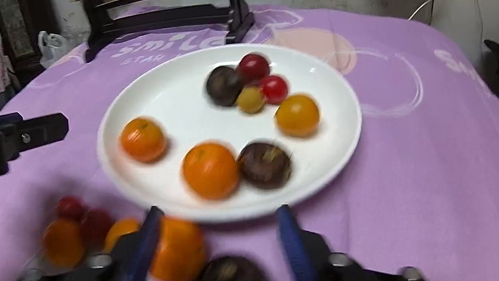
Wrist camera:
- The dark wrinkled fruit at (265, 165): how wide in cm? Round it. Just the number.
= 4
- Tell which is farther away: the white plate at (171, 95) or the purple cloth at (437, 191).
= white plate
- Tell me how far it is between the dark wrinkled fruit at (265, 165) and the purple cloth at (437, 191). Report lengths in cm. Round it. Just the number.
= 16
